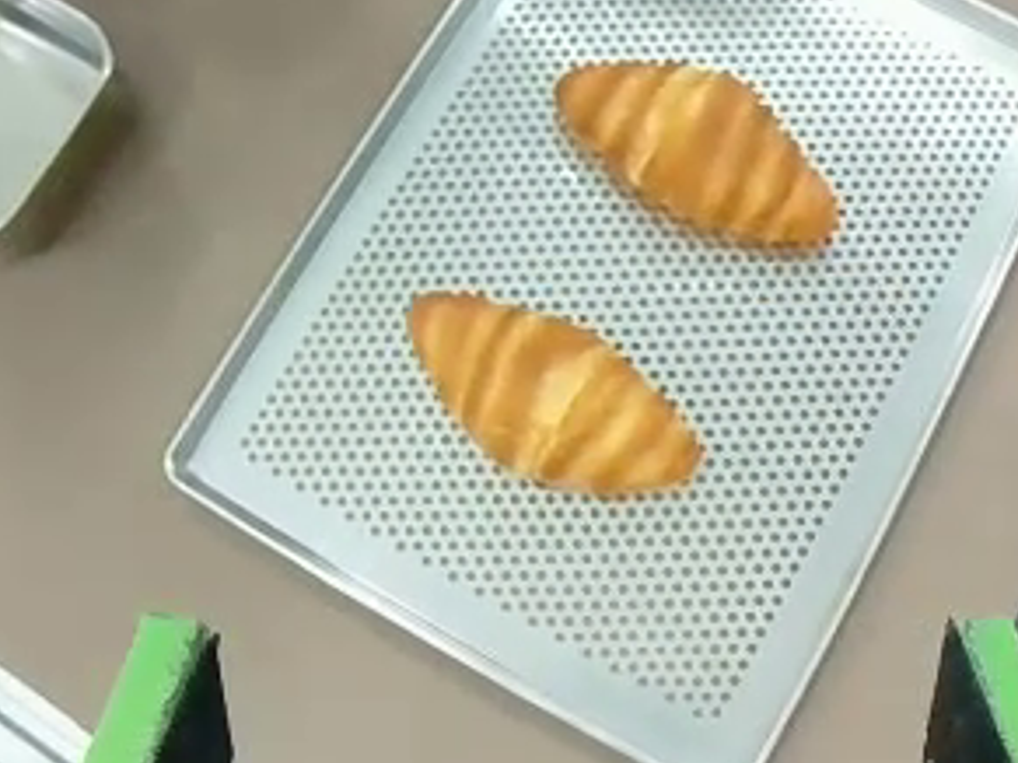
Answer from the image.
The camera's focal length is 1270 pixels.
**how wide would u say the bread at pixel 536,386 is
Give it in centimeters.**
7

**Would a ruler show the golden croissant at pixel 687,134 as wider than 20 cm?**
Nope

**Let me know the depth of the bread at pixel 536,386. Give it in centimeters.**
54

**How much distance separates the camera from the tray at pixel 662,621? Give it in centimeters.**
55

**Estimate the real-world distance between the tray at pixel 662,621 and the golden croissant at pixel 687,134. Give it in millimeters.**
219

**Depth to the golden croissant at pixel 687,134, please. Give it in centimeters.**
57

